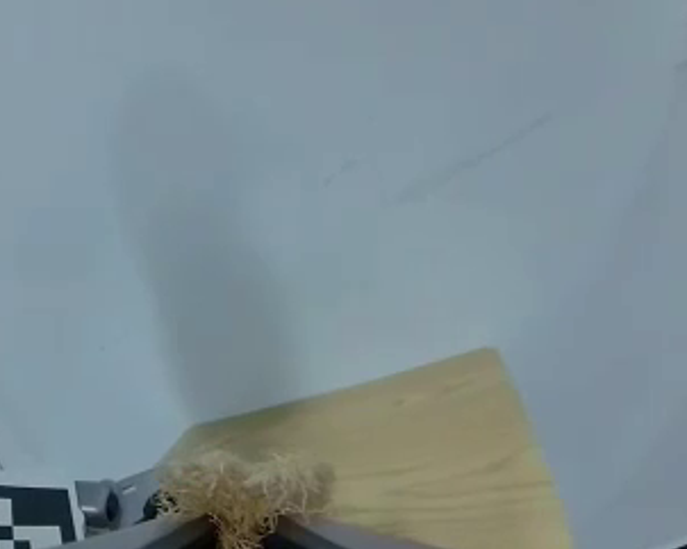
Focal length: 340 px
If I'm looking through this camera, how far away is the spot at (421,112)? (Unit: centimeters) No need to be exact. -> 45 centimetres
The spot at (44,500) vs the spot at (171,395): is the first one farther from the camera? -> no
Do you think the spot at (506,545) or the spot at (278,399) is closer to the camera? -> the spot at (506,545)
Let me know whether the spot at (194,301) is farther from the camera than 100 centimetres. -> no
